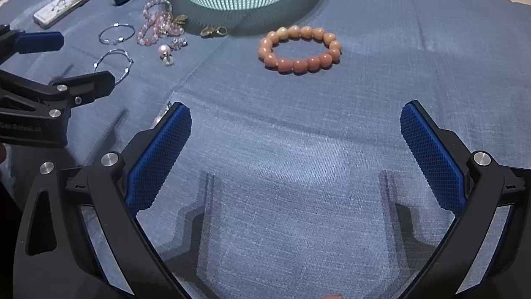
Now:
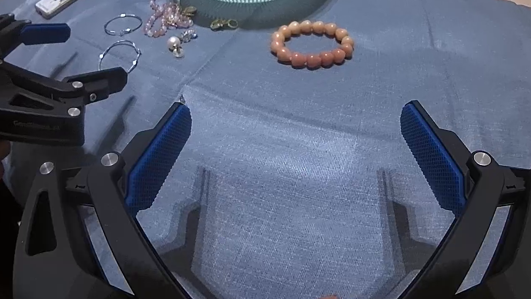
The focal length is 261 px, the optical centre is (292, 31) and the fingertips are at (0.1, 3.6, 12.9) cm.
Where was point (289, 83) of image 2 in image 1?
[275, 89]
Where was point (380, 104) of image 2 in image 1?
[366, 108]
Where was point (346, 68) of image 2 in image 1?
[333, 72]
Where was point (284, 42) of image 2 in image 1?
[272, 47]
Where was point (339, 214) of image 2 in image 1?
[322, 218]
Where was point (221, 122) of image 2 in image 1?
[207, 127]
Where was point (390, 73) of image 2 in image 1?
[378, 76]
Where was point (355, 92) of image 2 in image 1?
[342, 96]
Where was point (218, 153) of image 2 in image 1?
[204, 158]
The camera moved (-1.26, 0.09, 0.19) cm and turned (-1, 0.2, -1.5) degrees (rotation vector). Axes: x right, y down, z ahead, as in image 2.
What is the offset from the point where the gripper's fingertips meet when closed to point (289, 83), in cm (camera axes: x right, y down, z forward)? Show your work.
Match in image 1: (275, 89)
Lens distortion: small
With the camera's turn undone = (275, 89) rotated by (1, -0.2, 1.5) degrees = (273, 84)
Disparity in x = 273 - 289 = -16 px
Pixels from centre = 273 - 292 = -19 px
Depth = (focal length × move right - pixels from centre × move ahead) / disparity = (261 × (-1.26) - (-19) × 0.19) / (-16) = (-328.86 - (-3.61)) / (-16) = -325.25 / (-16) = 20.3 cm
Right of the camera ≈ -0.2 cm
Down from the camera ≈ 4.2 cm
Offset = (right, down, depth) - fingertips = (-0.2, 4.2, 20.3) - (0.1, 3.6, 12.9) = (-0.3, 0.6, 7.4) cm
Between the fingers? no
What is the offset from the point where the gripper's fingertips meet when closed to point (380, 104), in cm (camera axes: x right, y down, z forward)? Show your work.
Match in image 1: (366, 108)
Lens distortion: too large to triangulate
Estimated depth ≈ 18.0 cm
Right of the camera ≈ 6.6 cm
Down from the camera ≈ 5.4 cm
Offset = (right, down, depth) - fingertips = (6.6, 5.4, 18.0) - (0.1, 3.6, 12.9) = (6.5, 1.8, 5.1) cm
Between the fingers? no
